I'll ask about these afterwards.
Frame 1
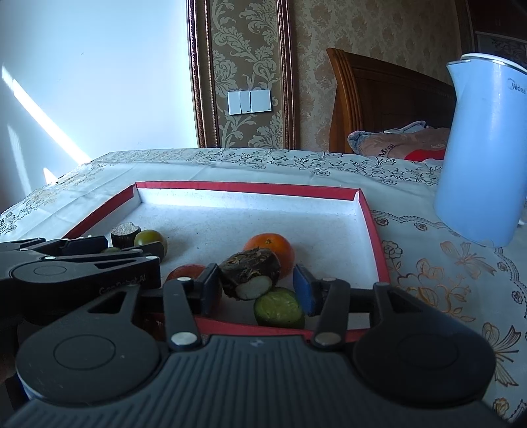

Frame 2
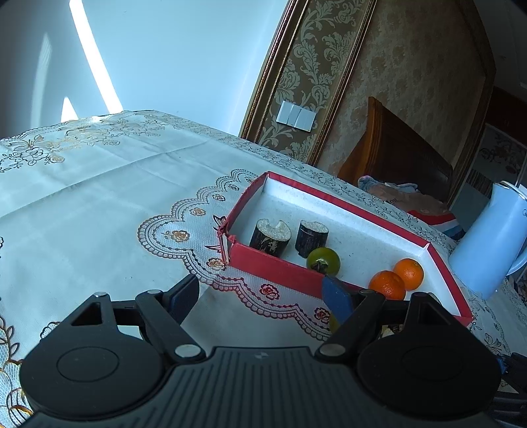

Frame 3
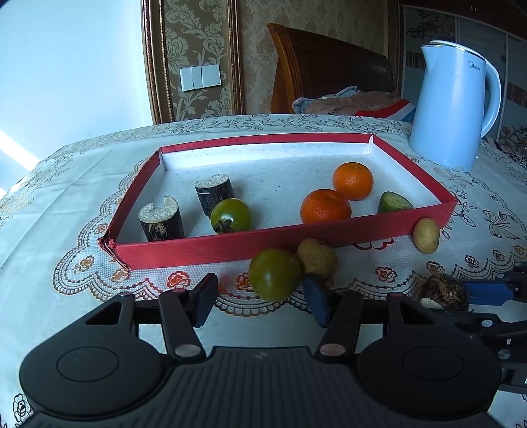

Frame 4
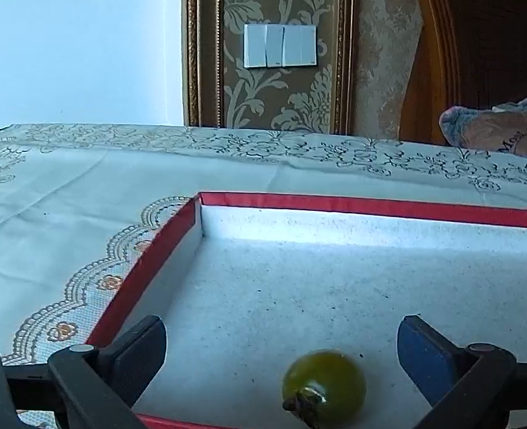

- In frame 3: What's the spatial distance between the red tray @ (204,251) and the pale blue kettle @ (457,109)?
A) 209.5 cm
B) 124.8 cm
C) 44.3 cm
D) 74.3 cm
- C
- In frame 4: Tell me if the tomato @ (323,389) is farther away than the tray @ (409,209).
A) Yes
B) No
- B
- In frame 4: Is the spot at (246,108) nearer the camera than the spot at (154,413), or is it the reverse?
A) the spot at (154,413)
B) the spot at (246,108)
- A
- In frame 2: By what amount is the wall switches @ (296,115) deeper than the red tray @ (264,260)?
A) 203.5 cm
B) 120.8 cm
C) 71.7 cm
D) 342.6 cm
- C
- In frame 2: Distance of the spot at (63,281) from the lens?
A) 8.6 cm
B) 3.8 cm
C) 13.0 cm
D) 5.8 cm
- C
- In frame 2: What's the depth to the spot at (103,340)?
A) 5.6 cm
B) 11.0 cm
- A
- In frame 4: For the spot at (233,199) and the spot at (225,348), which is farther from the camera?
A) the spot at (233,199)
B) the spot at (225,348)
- A
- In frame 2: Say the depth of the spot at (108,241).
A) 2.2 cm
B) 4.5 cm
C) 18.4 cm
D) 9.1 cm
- C
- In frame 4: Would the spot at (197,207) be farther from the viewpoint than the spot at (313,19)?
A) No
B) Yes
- A
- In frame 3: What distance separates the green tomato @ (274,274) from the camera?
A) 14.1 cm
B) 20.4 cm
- A
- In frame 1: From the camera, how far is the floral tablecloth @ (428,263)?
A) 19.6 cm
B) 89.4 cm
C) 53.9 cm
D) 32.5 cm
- A
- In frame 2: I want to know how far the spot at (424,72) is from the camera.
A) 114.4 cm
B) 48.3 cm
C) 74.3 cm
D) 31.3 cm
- A
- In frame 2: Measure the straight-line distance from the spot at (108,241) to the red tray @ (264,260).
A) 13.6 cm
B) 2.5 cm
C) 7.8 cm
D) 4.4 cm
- A
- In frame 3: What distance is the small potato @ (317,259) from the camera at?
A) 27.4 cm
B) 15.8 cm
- B
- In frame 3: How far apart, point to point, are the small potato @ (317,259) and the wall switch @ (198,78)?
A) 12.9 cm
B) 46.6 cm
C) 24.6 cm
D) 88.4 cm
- D
